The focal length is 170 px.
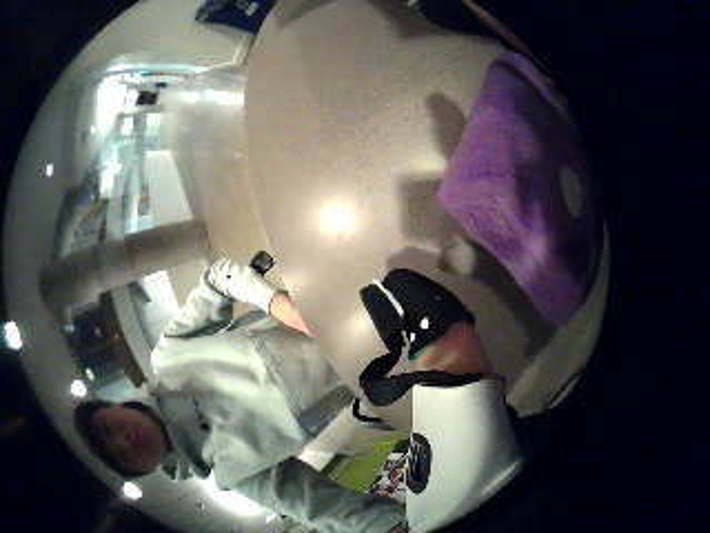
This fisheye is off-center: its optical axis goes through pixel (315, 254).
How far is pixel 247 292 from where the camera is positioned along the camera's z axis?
335mm

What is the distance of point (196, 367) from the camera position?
0.234 metres

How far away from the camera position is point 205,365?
0.243 m

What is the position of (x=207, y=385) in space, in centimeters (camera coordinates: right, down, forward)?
(-18.2, 22.2, 21.3)

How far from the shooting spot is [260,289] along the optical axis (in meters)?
0.324

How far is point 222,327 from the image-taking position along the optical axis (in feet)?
1.321

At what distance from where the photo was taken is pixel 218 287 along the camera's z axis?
0.382 m

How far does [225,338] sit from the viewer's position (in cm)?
30.6

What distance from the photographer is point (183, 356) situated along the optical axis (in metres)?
0.251

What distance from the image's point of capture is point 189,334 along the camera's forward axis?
13.34 inches

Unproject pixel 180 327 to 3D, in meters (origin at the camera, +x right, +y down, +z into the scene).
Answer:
(-0.329, 0.180, 0.332)

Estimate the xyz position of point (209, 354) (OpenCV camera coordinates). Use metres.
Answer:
(-0.202, 0.192, 0.267)
